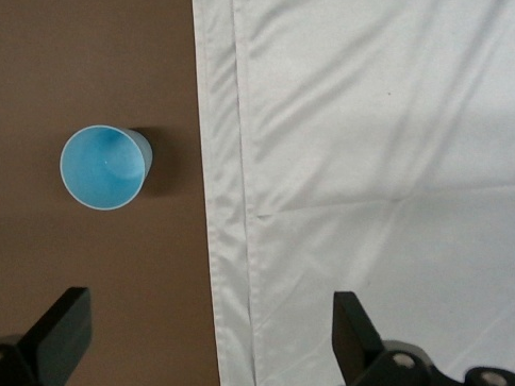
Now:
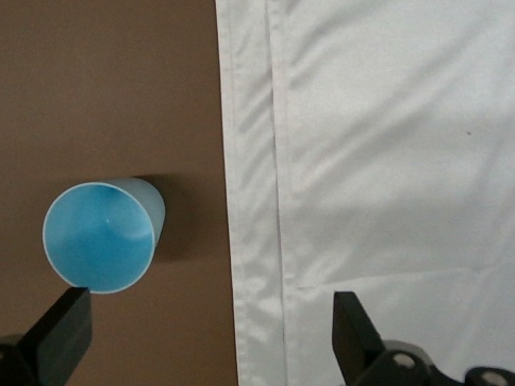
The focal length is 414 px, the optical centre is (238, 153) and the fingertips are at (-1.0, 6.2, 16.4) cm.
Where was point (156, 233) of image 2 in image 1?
[146, 170]
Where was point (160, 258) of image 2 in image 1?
[148, 194]
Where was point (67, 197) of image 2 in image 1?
[78, 137]
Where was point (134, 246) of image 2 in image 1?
[127, 182]
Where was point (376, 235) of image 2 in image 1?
[318, 174]
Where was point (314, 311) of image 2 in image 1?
[270, 234]
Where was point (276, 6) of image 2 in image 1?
out of view
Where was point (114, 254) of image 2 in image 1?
[112, 187]
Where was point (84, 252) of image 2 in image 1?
[90, 183]
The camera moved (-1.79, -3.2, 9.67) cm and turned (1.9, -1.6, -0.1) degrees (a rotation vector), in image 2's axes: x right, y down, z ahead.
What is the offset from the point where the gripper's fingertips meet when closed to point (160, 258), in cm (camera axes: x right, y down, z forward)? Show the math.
Match in image 1: (148, 194)
Lens distortion: small
With the camera's turn undone = (148, 194) rotated by (-1.9, 1.6, 0.1) degrees = (160, 207)
Disparity in y = 207 - 258 = -51 px
Pixels from centre = 207 - 153 = 54 px
Depth = (focal length * move down - pixels from centre * move ahead) / disparity = (414 * (-3.2) - 54 * 9.67) / (-51) = (-1324.8 - 522.18) / (-51) = -1846.98 / (-51) = 36.2 cm
Right of the camera = (x - centre x) * depth / focal length = (160 - 238) * 36.2 / 414 = -6.8 cm
Down from the camera = (y - centre y) * depth / focal length = (258 - 153) * 36.2 / 414 = 9.2 cm
Offset = (right, down, depth) - fingertips = (-6.8, 9.2, 36.2) - (-1.0, 6.2, 16.4) = (-5.8, 3.0, 19.8) cm
Is that point where the fingertips would close? no
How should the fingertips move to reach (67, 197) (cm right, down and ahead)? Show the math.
Match in image 1: (78, 137)
Lens distortion: small
With the camera's turn undone = (78, 137) rotated by (-1.9, 1.6, 0.1) degrees = (91, 151)
Disparity in y = 151 - 197 = -46 px
Pixels from centre = 151 - 153 = -2 px
Depth = (focal length * move down - pixels from centre * move ahead) / disparity = (414 * (-3.2) - (-2) * 9.67) / (-46) = (-1324.8 - (-19.34)) / (-46) = -1305.46 / (-46) = 28.4 cm
Right of the camera = (x - centre x) * depth / focal length = (67 - 238) * 28.4 / 414 = -11.7 cm
Down from the camera = (y - centre y) * depth / focal length = (197 - 153) * 28.4 / 414 = 3.0 cm
Offset = (right, down, depth) - fingertips = (-11.7, 3.0, 28.4) - (-1.0, 6.2, 16.4) = (-10.7, -3.2, 12.0) cm
Is that point where the fingertips would close? no
